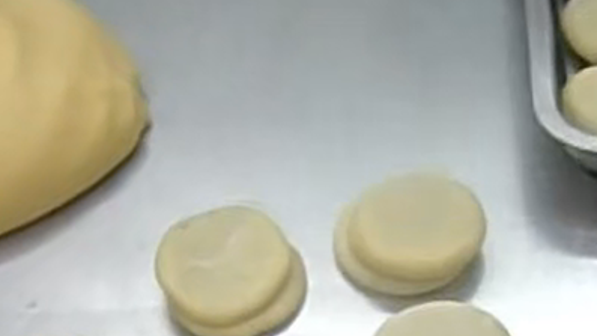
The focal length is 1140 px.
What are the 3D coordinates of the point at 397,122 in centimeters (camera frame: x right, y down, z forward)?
(5.8, -2.6, 66.3)

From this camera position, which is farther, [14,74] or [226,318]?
[14,74]

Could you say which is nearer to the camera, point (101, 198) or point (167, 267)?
point (167, 267)

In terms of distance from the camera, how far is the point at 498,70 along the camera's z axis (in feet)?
2.220

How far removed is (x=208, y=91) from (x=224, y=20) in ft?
0.227

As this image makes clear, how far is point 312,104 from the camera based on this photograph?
0.676 metres

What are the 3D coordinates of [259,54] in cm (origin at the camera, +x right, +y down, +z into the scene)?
(-2.4, -7.0, 70.9)

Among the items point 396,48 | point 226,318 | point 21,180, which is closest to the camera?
point 226,318

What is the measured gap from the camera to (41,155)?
1.998 feet

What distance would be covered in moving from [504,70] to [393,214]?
0.505 ft

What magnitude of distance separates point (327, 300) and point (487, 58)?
20.4cm

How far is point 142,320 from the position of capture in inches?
22.24

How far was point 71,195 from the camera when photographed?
62.3cm

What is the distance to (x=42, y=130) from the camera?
0.610 m

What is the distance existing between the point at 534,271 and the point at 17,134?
0.912 ft

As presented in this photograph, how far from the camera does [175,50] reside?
0.714 meters

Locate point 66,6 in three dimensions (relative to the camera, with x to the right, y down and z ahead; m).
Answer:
(-0.133, -0.093, 0.660)

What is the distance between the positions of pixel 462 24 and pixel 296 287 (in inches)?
9.18

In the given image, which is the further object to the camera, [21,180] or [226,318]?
[21,180]

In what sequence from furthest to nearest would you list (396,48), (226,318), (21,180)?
(396,48) > (21,180) > (226,318)

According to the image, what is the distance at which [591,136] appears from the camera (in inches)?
22.02

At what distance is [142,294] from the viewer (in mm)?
575

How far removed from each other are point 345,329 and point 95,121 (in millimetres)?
182
